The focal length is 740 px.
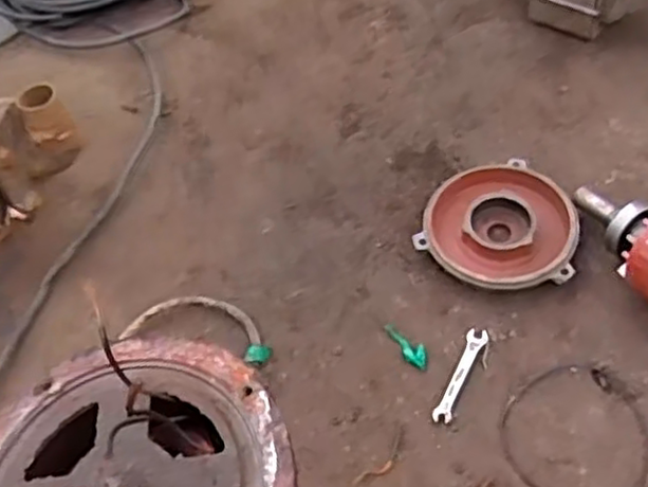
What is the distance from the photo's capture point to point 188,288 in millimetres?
904

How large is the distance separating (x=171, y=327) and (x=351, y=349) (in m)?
0.217

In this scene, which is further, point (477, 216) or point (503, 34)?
point (503, 34)

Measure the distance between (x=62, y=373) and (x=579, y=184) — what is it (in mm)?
716

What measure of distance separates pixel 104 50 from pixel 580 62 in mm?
730

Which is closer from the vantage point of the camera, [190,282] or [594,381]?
[594,381]

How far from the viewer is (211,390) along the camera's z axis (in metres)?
0.424

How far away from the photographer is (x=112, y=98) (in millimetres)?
1099

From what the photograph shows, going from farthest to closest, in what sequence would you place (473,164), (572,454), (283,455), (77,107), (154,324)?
(77,107) → (473,164) → (154,324) → (572,454) → (283,455)

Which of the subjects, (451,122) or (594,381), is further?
(451,122)

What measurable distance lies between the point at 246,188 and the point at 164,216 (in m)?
0.113

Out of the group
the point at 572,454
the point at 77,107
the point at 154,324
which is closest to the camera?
the point at 572,454

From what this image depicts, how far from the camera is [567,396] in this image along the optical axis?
30.64 inches

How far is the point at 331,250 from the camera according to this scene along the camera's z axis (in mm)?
924

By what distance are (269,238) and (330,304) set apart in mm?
124

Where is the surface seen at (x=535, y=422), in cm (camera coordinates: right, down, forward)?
(22.2, 18.9, 76.7)

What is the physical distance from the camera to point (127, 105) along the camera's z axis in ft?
3.555

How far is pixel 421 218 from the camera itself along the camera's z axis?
92.7 centimetres

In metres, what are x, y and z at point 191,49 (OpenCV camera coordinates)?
(-0.204, -0.300, 1.147)

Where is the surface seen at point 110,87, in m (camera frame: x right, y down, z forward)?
(-0.318, -0.232, 1.109)

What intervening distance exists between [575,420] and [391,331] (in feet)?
0.716

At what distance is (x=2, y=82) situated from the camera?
3.699 feet

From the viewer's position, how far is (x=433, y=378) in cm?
80.9
